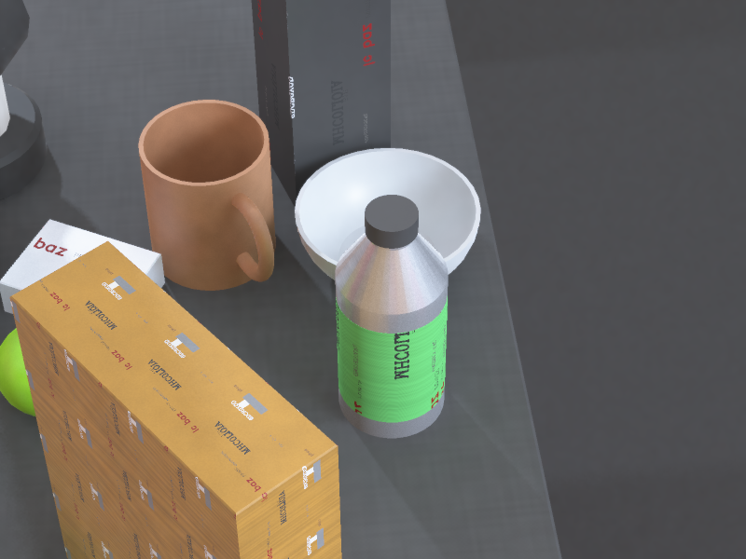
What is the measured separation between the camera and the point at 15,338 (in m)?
1.072

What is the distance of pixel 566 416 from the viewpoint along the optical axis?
6.272ft

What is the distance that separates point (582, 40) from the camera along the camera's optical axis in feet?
7.744

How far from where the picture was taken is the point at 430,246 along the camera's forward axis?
1.022m

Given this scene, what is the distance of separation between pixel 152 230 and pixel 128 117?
0.519 feet

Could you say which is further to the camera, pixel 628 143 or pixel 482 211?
pixel 628 143

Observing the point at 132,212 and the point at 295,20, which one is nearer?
the point at 295,20

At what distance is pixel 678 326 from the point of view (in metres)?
2.002

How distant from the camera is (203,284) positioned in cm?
116.8

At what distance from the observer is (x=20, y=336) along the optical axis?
887 millimetres

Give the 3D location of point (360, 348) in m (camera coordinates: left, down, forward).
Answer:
(0.007, 0.040, 1.034)

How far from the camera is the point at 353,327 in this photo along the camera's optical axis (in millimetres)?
1025

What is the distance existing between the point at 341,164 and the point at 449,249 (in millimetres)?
92

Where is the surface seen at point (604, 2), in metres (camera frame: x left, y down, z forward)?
(-0.312, -0.374, 2.418)

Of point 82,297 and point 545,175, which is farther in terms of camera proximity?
point 545,175

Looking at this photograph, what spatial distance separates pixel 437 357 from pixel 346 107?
0.682 ft

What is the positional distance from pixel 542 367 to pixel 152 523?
3.705 feet
